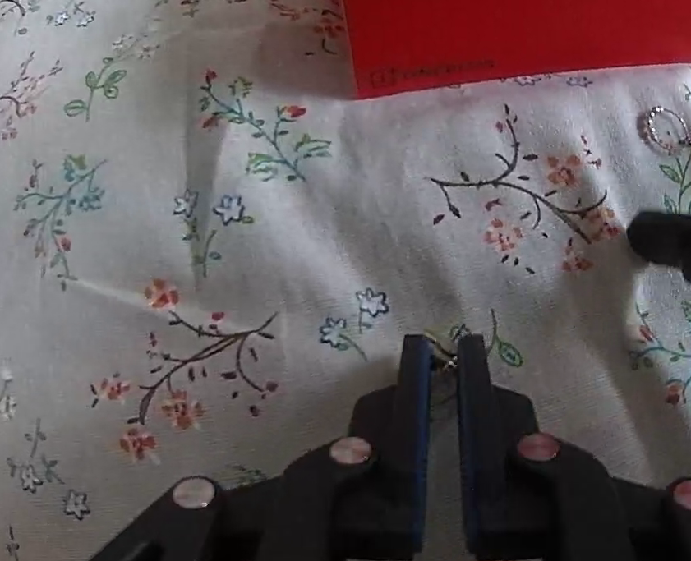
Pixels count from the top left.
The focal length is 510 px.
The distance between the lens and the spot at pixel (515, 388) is 13 centimetres.
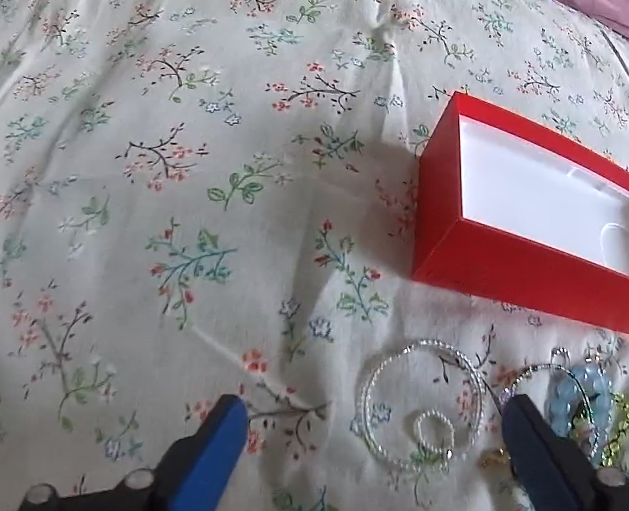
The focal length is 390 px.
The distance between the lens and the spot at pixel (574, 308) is 18 centimetres.
